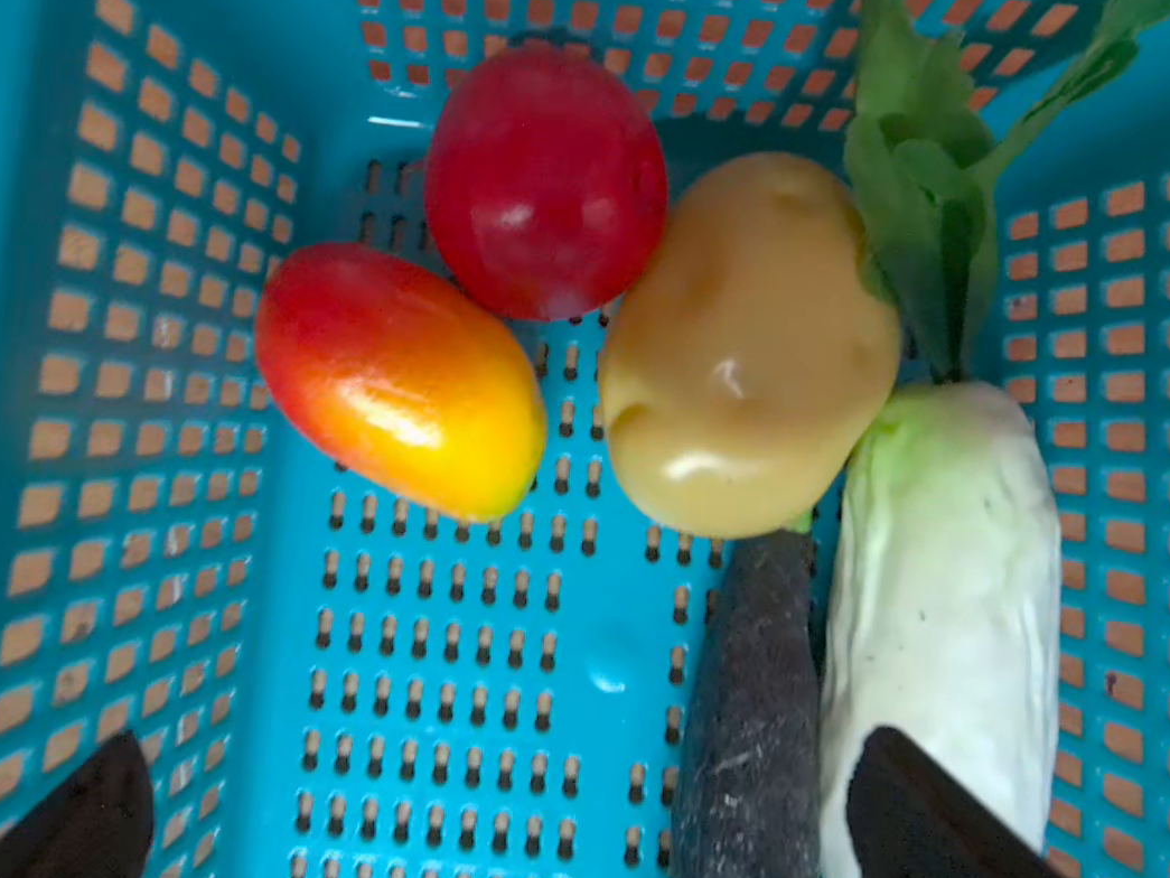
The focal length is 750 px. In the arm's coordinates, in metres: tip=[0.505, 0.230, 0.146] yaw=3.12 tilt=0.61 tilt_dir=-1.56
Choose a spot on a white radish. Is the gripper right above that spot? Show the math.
White radish: at (941, 576)
Going straight down, the gripper lands at: (506, 592)
Error right in the image ≈ 0.099 m
Error up in the image ≈ 0.010 m
Image right, in the arm's axes = (cos(yaw), sin(yaw)) = (cos(3.12), sin(3.12)) = (-1.000, 0.022)
Image up, in the arm's axes = (-sin(yaw), cos(yaw)) = (-0.022, -1.000)
Move = error right · image right + error up · image up = 0.099 · (-1.000, 0.022) + 0.010 · (-0.022, -1.000) = (-0.099, -0.008) m
Goal = tip + move = (0.505, 0.230) + (-0.099, -0.008) = (0.406, 0.222) m
Distance to move = √((-0.099)² + (-0.008)²) = 0.099 m
Lined up (within 0.02 m)? 0.099 ≥ 0.02, so no
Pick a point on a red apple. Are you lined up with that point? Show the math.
Red apple: at (543, 184)
Going straight down, the gripper lands at: (506, 592)
Error right in the image ≈ 0.009 m
Error up in the image ≈ 0.090 m
Image right, in the arm's axes = (cos(yaw), sin(yaw)) = (cos(3.12), sin(3.12)) = (-1.000, 0.022)
Image up, in the arm's axes = (-sin(yaw), cos(yaw)) = (-0.022, -1.000)
Move = error right · image right + error up · image up = 0.009 · (-1.000, 0.022) + 0.090 · (-0.022, -1.000) = (-0.011, -0.090) m
Goal = tip + move = (0.505, 0.230) + (-0.011, -0.090) = (0.494, 0.140) m
Distance to move = √((-0.011)² + (-0.090)²) = 0.091 m
Lined up (within 0.02 m)? 0.091 ≥ 0.02, so no
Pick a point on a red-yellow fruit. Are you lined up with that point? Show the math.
Red-yellow fruit: at (398, 382)
Going straight down, the gripper lands at: (506, 592)
Error right in the image ≈ -0.024 m
Error up in the image ≈ 0.051 m
Image right, in the arm's axes = (cos(yaw), sin(yaw)) = (cos(3.12), sin(3.12)) = (-1.000, 0.022)
Image up, in the arm's axes = (-sin(yaw), cos(yaw)) = (-0.022, -1.000)
Move = error right · image right + error up · image up = -0.024 · (-1.000, 0.022) + 0.051 · (-0.022, -1.000) = (0.023, -0.052) m
Goal = tip + move = (0.505, 0.230) + (0.023, -0.052) = (0.528, 0.178) m
Distance to move = √(0.023² + (-0.052)²) = 0.057 m
Lined up (within 0.02 m)? 0.057 ≥ 0.02, so no
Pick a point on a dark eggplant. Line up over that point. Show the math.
Dark eggplant: at (747, 738)
Going straight down, the gripper lands at: (506, 592)
Error right in the image ≈ 0.059 m
Error up in the image ≈ -0.029 m
Image right, in the arm's axes = (cos(yaw), sin(yaw)) = (cos(3.12), sin(3.12)) = (-1.000, 0.022)
Image up, in the arm's axes = (-sin(yaw), cos(yaw)) = (-0.022, -1.000)
Move = error right · image right + error up · image up = 0.059 · (-1.000, 0.022) + (-0.029) · (-0.022, -1.000) = (-0.058, 0.030) m
Goal = tip + move = (0.505, 0.230) + (-0.058, 0.030) = (0.447, 0.260) m
Distance to move = √((-0.058)² + 0.030²) = 0.065 m
Lined up before moving (within 0.02 m)? 0.065 ≥ 0.02, so no
